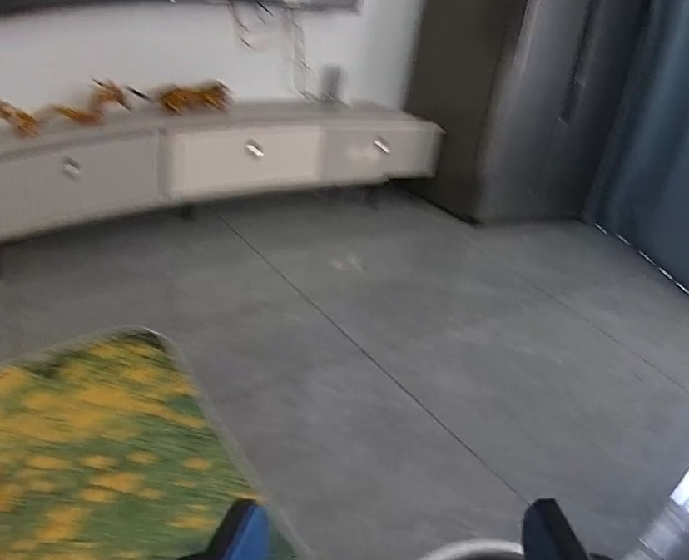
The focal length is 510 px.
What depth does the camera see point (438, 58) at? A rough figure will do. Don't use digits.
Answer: two hundred thirteen centimetres
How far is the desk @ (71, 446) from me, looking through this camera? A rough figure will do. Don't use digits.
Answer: thirty centimetres
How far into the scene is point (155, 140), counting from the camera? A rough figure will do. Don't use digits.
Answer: one hundred fifty-two centimetres
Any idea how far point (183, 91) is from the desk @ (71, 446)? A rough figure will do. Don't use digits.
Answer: one hundred sixty centimetres
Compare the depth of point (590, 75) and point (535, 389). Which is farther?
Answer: point (590, 75)
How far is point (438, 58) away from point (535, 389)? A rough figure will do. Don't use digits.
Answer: one hundred fifty-eight centimetres
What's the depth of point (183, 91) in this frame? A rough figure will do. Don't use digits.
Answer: one hundred sixty-five centimetres
